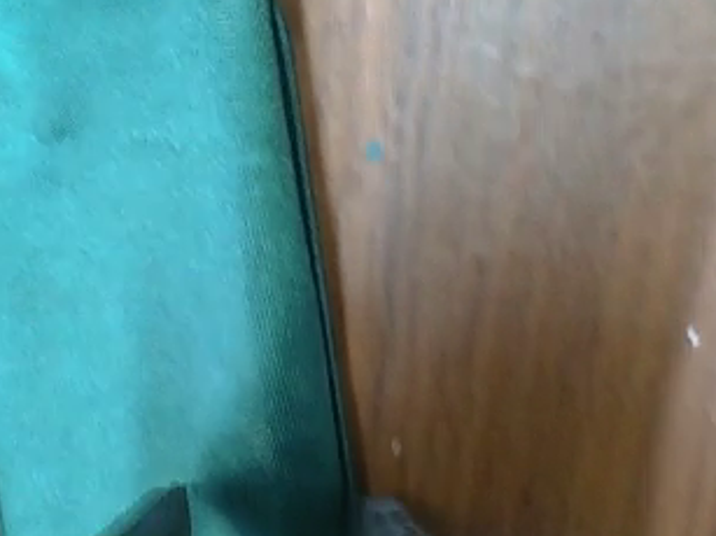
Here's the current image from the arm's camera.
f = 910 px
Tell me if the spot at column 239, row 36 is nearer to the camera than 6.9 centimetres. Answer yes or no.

no

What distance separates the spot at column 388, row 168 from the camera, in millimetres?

139 millimetres

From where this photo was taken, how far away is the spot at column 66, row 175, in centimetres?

15 centimetres

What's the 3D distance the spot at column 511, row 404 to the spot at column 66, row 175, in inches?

3 inches

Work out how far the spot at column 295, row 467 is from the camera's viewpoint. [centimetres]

15 centimetres

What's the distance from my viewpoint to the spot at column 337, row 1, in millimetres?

137 millimetres

